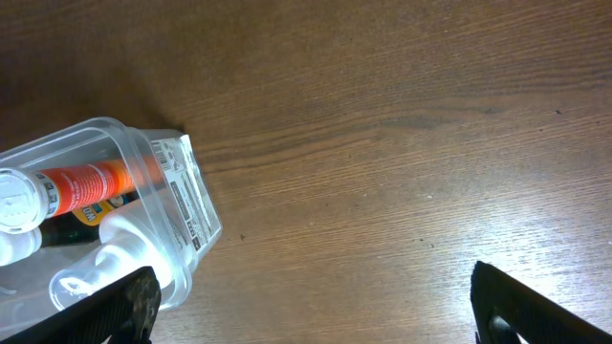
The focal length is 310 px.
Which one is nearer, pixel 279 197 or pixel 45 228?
pixel 45 228

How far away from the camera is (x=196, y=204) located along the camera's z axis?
0.847ft

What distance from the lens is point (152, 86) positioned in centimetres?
28.6

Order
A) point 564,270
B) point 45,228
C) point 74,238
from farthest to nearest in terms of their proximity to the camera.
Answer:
point 564,270 → point 74,238 → point 45,228

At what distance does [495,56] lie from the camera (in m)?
0.246

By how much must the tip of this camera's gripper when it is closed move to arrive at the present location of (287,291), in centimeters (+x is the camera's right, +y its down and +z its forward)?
(-1.6, 8.5, 21.2)

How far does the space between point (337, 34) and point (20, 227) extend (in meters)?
0.247

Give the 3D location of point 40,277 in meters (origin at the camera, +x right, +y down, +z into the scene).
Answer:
(-0.292, 0.119, 0.341)

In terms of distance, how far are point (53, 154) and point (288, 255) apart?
20.1 centimetres

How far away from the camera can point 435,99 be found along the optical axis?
10.15 inches

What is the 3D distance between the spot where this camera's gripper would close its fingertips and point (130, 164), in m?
0.152

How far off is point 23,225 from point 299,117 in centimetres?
19.8

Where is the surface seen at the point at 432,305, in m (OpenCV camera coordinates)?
(0.122, 0.127, 0.291)

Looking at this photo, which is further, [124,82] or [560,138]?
[124,82]

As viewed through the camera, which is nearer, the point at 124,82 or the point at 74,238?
the point at 74,238

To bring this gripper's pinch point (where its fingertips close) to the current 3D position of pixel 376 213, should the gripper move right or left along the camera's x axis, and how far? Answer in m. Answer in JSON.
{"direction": "right", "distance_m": 0.066}

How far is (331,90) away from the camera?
267 millimetres

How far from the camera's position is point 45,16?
0.940 ft

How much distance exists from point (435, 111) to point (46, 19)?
36.3 centimetres

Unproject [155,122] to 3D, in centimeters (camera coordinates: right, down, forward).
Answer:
(-13.9, -4.5, 29.2)

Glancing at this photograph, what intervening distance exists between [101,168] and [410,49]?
9.88 inches

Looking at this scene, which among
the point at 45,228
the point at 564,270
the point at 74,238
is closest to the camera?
the point at 45,228

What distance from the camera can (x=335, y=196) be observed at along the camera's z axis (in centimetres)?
28.3

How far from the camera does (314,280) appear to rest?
0.988 feet

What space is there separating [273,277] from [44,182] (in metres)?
0.204

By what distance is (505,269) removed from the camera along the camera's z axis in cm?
27.7

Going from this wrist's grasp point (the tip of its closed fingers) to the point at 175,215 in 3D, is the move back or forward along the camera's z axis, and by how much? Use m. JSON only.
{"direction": "forward", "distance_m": 0.130}
